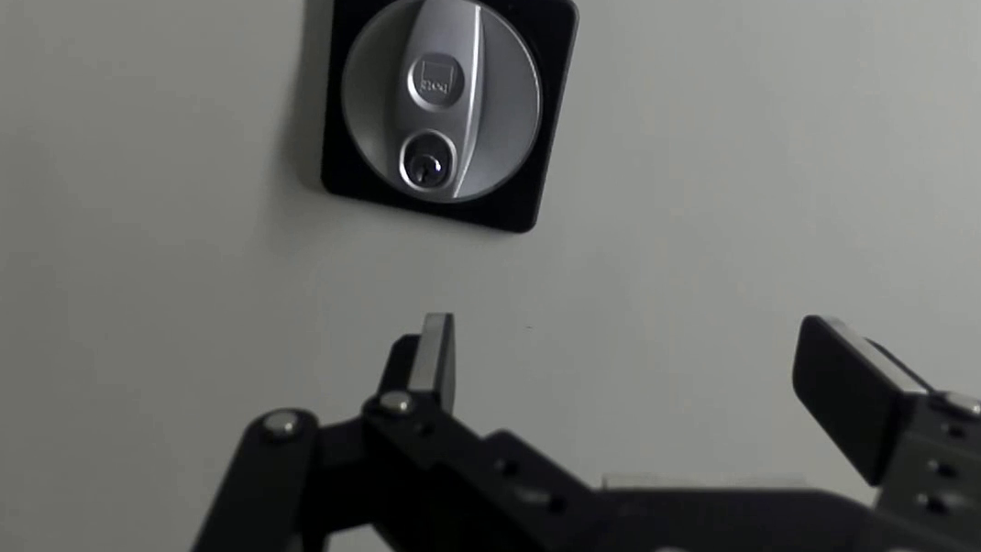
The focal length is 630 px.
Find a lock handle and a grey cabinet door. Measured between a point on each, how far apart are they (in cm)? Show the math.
Lock handle: at (437, 80), depth ≈ 22.8 cm
Grey cabinet door: at (700, 160), depth ≈ 24.3 cm
Offset across the image ≈ 10.4 cm
Depth offset = 24.3 - 22.8 = 1.5 cm
Straight-line distance = sqrt(offset across the image^2 + depth offset^2) = sqrt(10.4^2 + 1.5^2) = 10.5 cm
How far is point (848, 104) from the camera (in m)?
0.233
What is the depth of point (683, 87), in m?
0.236
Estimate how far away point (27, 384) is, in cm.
30.5
